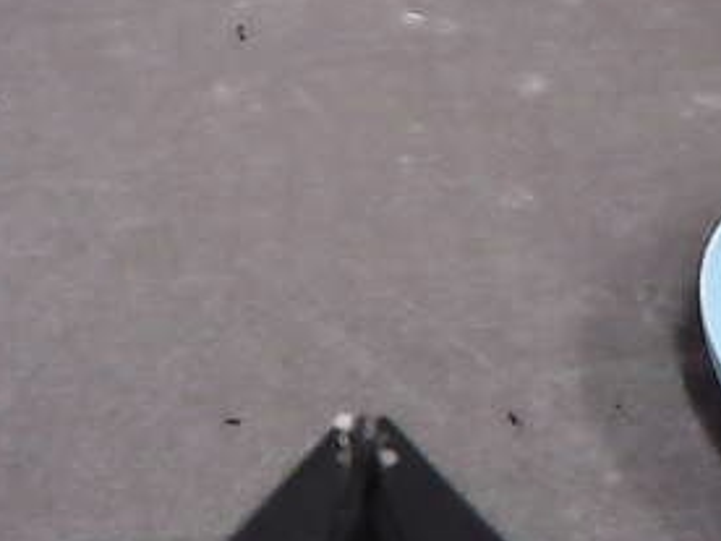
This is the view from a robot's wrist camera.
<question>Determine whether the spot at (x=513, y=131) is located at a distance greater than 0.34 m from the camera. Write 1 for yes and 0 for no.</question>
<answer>1</answer>
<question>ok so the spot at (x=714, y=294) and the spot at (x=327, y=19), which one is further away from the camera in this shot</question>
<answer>The spot at (x=327, y=19).</answer>
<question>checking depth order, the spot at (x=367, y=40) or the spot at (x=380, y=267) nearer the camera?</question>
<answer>The spot at (x=380, y=267).</answer>
